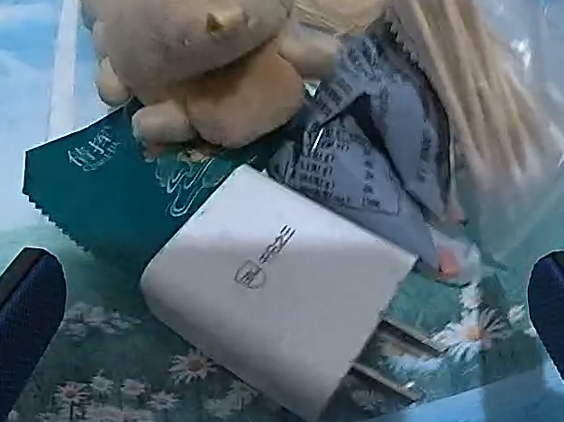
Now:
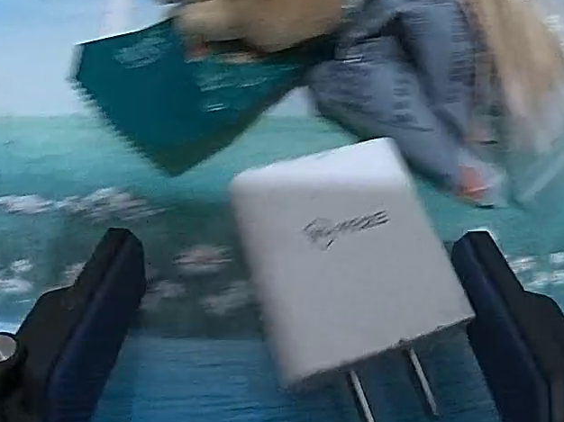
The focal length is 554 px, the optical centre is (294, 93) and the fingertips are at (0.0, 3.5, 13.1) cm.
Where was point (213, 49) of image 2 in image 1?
[172, 148]
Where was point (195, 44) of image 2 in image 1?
[151, 144]
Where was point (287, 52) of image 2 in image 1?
[249, 147]
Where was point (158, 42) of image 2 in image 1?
[110, 139]
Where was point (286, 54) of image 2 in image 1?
[247, 149]
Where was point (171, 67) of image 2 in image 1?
[129, 167]
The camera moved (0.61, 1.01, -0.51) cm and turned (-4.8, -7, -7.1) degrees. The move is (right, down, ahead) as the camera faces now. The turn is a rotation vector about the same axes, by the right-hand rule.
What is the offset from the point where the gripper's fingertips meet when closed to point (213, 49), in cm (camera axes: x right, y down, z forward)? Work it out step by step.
Match in image 1: (172, 148)
Lens distortion: small
Without the rotation = (172, 148) rotated by (4.8, 7, 7.1) degrees = (239, 90)
Shift in y = 90 - 49 = 41 px
Pixels from centre = 90 - 93 = -3 px
Depth = (focal length * move down - pixels from centre * move ahead) / shift = (554 * 1.01 - (-3) * (-0.51)) / 41 = (559.54 - 1.53) / 41 = 558.01 / 41 = 13.6 cm
Right of the camera = (x - centre x) * depth / focal length = (213 - 294) * 13.6 / 554 = -2.0 cm
Down from the camera = (y - centre y) * depth / focal length = (49 - 93) * 13.6 / 554 = -1.1 cm
Offset = (right, down, depth) - fingertips = (-2.0, -1.1, 13.6) - (0.0, 3.5, 13.1) = (-2.0, -4.6, 0.5) cm
Between the fingers? no
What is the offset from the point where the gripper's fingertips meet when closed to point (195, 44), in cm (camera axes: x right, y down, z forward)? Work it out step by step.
Match in image 1: (151, 144)
Lens distortion: small
Without the rotation = (151, 144) rotated by (4.8, 7, 7.1) degrees = (219, 83)
Shift in y = 83 - 44 = 39 px
Pixels from centre = 83 - 93 = -10 px
Depth = (focal length * move down - pixels from centre * move ahead) / shift = (554 * 1.01 - (-10) * (-0.51)) / 39 = (559.54 - 5.1) / 39 = 554.44 / 39 = 14.2 cm
Right of the camera = (x - centre x) * depth / focal length = (195 - 294) * 14.2 / 554 = -2.5 cm
Down from the camera = (y - centre y) * depth / focal length = (44 - 93) * 14.2 / 554 = -1.3 cm
Offset = (right, down, depth) - fingertips = (-2.5, -1.3, 14.2) - (0.0, 3.5, 13.1) = (-2.5, -4.8, 1.1) cm
Between the fingers? no
